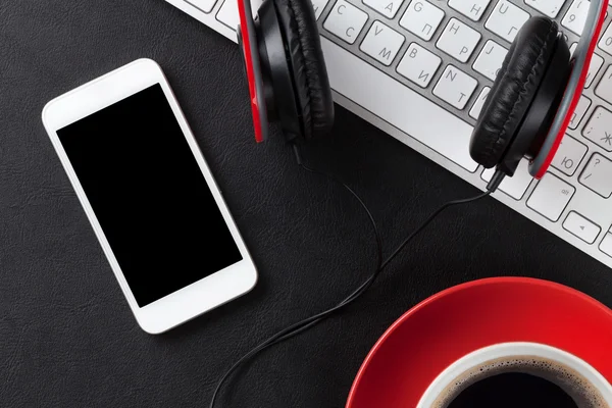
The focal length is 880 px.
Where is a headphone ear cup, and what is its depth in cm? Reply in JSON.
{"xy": [514, 91], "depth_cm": 36.3}
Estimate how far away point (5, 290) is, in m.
0.430
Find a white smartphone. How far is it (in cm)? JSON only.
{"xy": [149, 196], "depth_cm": 42.3}
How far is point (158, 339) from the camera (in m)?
0.428
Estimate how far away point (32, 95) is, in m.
0.423
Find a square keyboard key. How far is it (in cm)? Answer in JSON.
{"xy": [551, 197], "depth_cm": 40.3}
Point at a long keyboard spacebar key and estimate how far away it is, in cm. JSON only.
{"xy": [399, 105], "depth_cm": 40.2}
